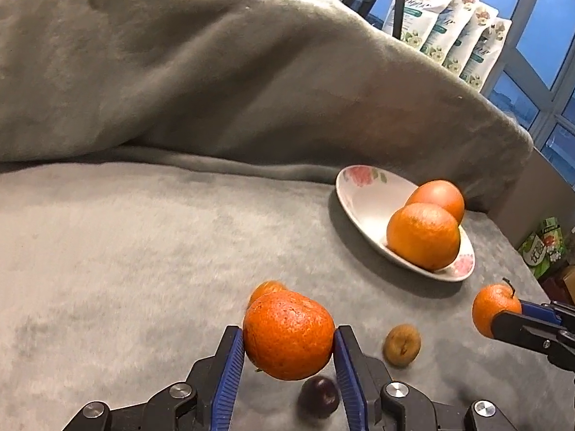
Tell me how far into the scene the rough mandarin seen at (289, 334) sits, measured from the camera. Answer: 109 mm
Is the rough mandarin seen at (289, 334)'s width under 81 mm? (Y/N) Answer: Y
